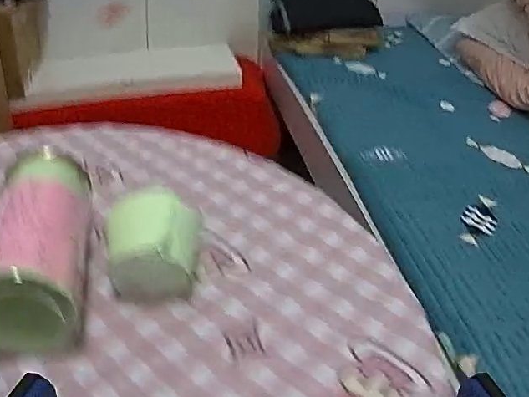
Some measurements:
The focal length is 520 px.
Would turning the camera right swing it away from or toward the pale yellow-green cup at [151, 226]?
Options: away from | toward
away from
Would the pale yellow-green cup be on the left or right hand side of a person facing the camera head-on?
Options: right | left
right
